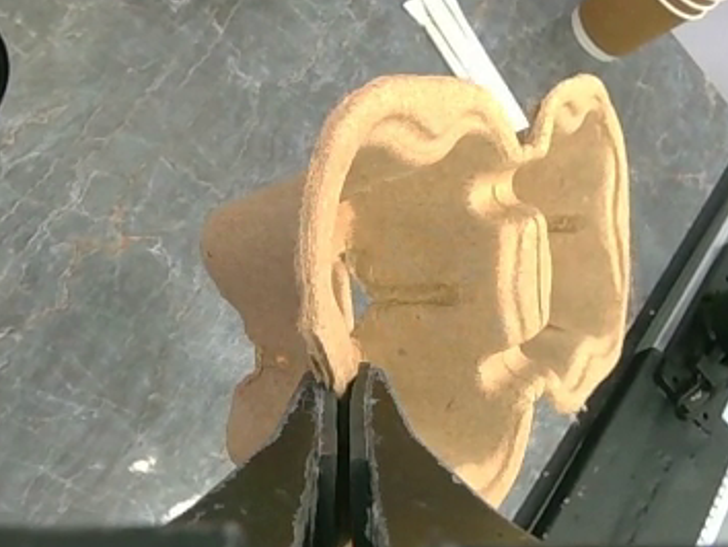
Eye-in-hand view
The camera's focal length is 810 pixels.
Looking at this photo, is pixel x=494, y=171 farther from the camera than pixel x=151, y=313? Return JSON.
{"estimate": false}
how far away is pixel x=33, y=1 from the camera in this shot
Answer in centimeters. Return JSON.
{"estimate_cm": 47.8}
How far is it from pixel x=33, y=1 over to pixel x=494, y=171 in centimeters? Return JSON.
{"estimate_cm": 38.3}
How far from pixel x=290, y=293 is pixel x=441, y=358 in centimeters? Return JSON.
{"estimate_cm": 7.3}
How far back from the lens is pixel x=441, y=358 in centimeters? Return JSON.
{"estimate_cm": 21.2}
How far does pixel x=151, y=313 sit from pixel x=387, y=332 in centimeters? Return JSON.
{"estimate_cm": 27.0}
From the camera's viewpoint, is pixel x=290, y=293 closer in than pixel x=387, y=332? Return JSON.
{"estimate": true}
How far is pixel x=149, y=434 from me, looking through this camera in centimeters? Return JSON.
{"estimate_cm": 42.8}
